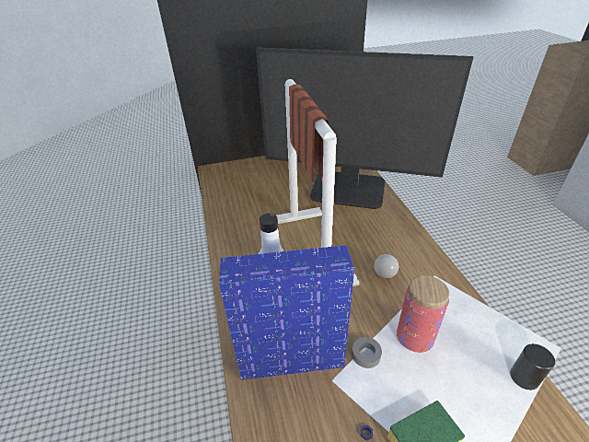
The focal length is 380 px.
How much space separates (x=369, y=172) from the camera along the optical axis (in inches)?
49.96

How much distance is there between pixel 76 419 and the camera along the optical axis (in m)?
1.37

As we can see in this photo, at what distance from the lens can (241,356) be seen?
0.67 metres

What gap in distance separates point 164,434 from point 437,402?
107.6cm

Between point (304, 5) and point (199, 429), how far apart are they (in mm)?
1434

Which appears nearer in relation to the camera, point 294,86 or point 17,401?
point 294,86

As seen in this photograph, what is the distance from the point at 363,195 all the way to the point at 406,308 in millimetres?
508

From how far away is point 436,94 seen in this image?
3.102 ft

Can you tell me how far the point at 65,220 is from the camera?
2.28m

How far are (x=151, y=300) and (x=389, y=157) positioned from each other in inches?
51.54

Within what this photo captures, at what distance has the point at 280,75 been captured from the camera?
1013mm

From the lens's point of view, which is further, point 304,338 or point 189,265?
point 189,265

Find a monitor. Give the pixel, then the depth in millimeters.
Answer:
[367, 112], 1018 millimeters

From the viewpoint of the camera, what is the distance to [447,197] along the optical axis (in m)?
2.35

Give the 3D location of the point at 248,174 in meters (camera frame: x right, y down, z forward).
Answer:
(-0.155, -0.158, 1.282)

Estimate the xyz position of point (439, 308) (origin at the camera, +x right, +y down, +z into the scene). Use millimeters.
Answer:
(255, 153, 663)

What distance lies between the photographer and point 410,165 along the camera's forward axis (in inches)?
42.65

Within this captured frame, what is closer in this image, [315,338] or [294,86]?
[315,338]

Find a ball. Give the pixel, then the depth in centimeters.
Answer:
(386,266), 86.9 centimeters

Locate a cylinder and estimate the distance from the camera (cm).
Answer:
[532,366], 64.9 cm
